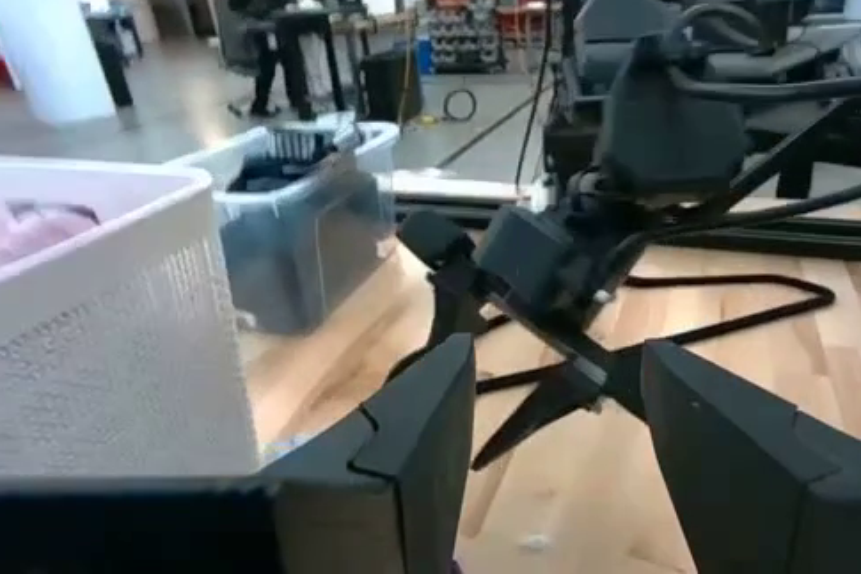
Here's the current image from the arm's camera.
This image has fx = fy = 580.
the white perforated basket @ (89,386) offset from fingertips along pointing direction (cm): 11.8
hand-cam up/down offset from the tool axis to the white perforated basket @ (89,386) (cm; positive means down): 8.2
the white perforated basket @ (89,386) left or right of hand: left
